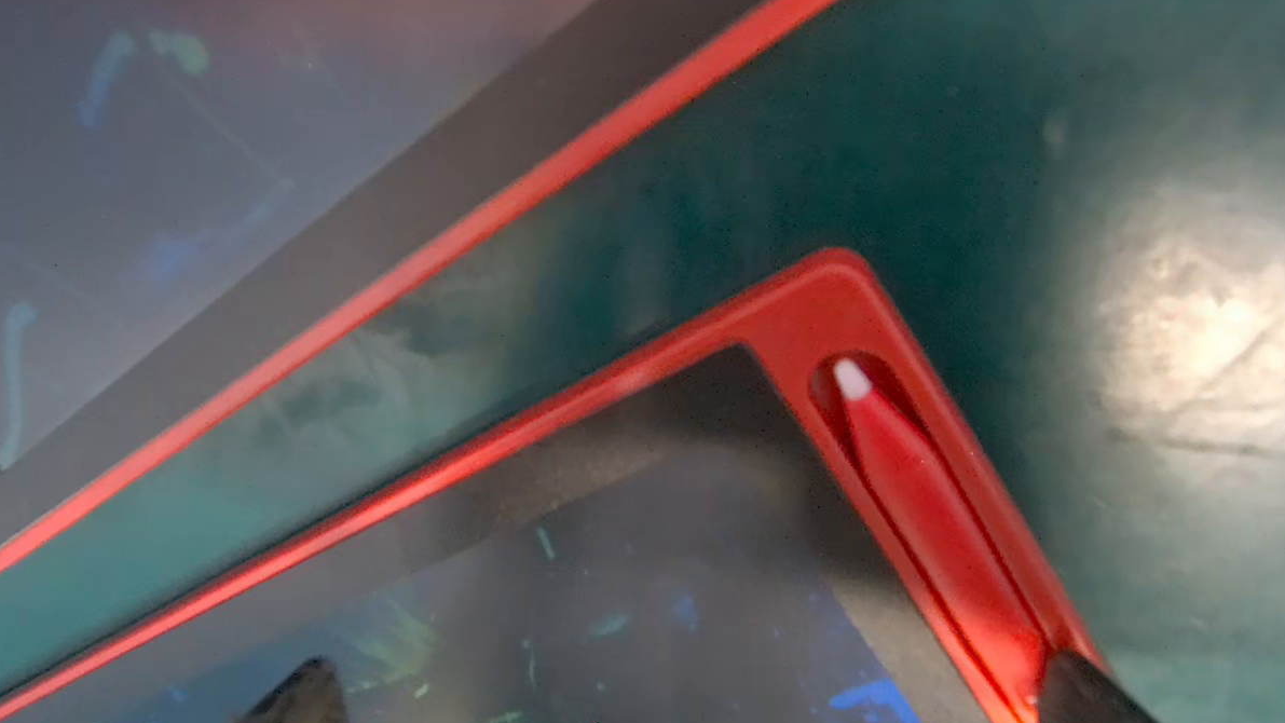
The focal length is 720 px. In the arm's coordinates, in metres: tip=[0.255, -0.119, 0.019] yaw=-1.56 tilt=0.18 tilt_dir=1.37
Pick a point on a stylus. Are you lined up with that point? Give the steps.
Stylus: pixel (925, 520)
Spot straight below the gripper: (701, 627)
Offset right in the image ≈ 0.027 m
Offset up in the image ≈ 0.022 m
Image right, in the arm's axes = (cos(yaw), sin(yaw)) = (cos(-1.56), sin(-1.56)) = (0.011, -1.000)
Image up, in the arm's axes = (-sin(yaw), cos(yaw)) = (1.000, 0.011)
Move = offset right × image right + offset up × image up = 0.027 × (0.011, -1.000) + 0.022 × (1.000, 0.011) = (0.022, -0.027) m
New position = tip + move = (0.255, -0.119) + (0.022, -0.027) = (0.277, -0.146) m
Length of the move = √(0.022² + (-0.027)²) = 0.035 m
Lined up (within 0.02 m)? 0.035 ≥ 0.02, so no
